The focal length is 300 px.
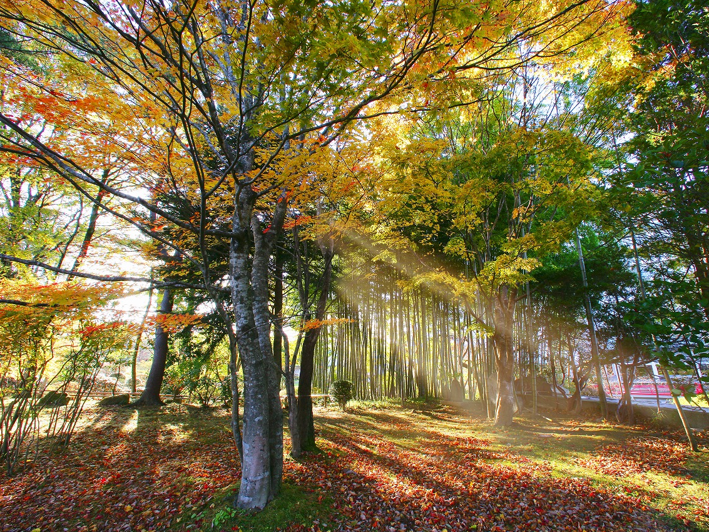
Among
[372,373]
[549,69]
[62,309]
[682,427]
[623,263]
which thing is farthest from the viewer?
[372,373]

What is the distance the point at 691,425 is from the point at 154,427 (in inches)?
499

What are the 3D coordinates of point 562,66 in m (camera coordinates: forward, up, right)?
(4.22, 2.91, 3.06)

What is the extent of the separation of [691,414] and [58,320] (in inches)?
522

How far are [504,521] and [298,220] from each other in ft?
14.9

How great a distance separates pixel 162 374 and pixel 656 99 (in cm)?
1353

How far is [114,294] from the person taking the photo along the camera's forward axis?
3.78 meters

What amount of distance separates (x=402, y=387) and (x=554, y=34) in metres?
12.2

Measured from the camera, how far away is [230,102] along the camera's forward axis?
3036 mm

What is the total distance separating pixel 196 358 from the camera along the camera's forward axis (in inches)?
377

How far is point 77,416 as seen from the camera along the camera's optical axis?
6.27 m

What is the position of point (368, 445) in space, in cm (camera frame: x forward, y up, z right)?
(611, -365, 31)

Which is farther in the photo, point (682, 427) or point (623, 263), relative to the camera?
point (623, 263)

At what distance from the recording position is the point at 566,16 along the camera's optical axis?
2.54 m

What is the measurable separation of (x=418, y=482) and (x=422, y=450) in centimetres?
177

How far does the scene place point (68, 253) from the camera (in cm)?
936

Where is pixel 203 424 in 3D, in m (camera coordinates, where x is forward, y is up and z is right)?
(7.69, -3.89, -3.68)

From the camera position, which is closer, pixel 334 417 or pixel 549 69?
pixel 549 69

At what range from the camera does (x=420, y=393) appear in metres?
12.7

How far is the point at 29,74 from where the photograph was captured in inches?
148

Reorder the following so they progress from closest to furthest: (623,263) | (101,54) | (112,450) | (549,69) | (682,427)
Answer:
(101,54) → (549,69) → (112,450) → (682,427) → (623,263)

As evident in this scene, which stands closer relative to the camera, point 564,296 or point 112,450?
point 112,450

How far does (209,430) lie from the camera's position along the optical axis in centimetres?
702
